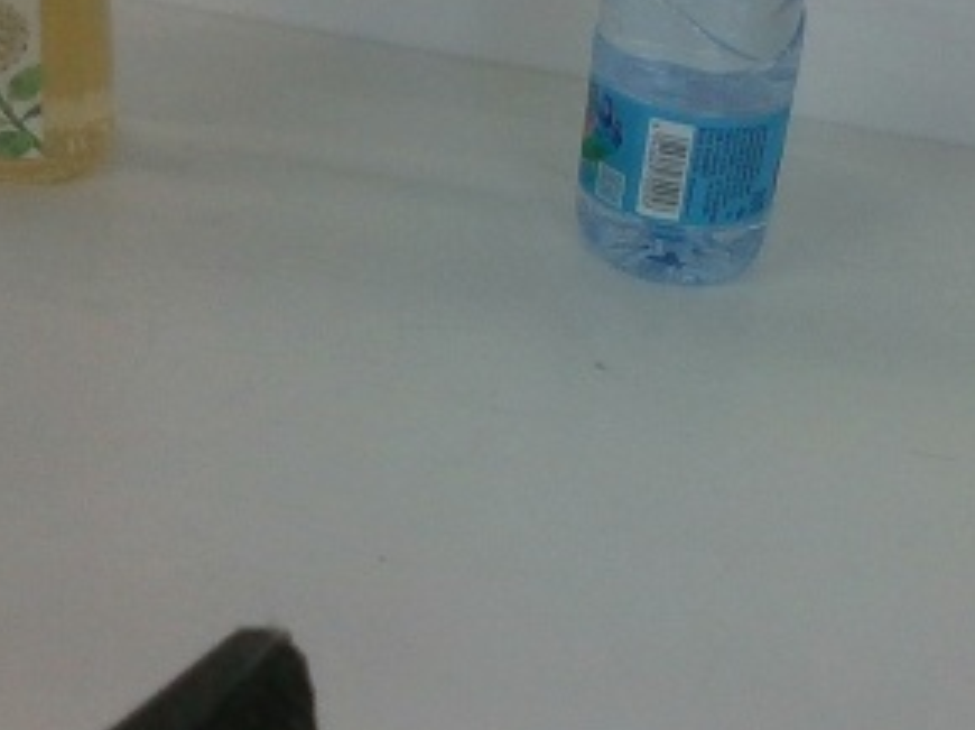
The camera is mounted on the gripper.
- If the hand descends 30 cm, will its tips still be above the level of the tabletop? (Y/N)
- N
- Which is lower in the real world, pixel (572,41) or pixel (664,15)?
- pixel (572,41)
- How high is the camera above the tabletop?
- 23.8 cm
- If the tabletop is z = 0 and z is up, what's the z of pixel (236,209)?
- 0.0 cm
